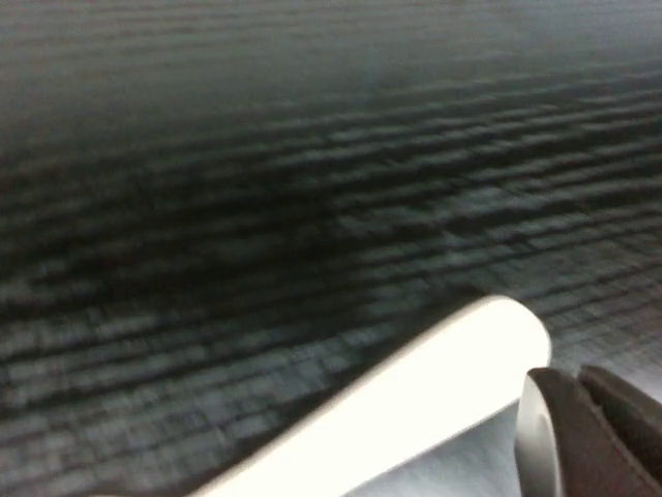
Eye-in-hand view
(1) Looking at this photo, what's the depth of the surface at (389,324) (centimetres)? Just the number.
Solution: 16.7
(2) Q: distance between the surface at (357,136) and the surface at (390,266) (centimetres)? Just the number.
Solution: 3.8
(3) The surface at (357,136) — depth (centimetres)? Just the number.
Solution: 17.4
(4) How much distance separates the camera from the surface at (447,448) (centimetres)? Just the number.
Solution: 16.2
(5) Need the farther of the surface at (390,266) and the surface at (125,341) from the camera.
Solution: surface at (390,266)
